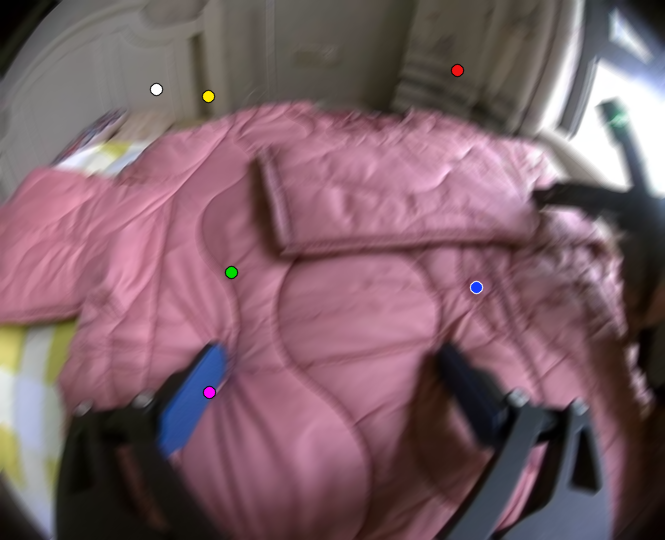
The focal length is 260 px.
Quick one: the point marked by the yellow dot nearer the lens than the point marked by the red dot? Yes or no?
no
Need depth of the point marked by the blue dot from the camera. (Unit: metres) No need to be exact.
The camera is 0.12 m from the point marked by the blue dot.
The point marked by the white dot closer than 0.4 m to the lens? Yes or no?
no
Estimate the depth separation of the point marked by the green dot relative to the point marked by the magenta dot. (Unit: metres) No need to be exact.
The gap is 0.04 m.
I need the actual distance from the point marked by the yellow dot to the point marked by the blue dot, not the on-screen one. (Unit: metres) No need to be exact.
1.06 m or so.
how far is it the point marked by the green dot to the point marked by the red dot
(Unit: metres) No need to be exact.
Approximately 0.84 m.
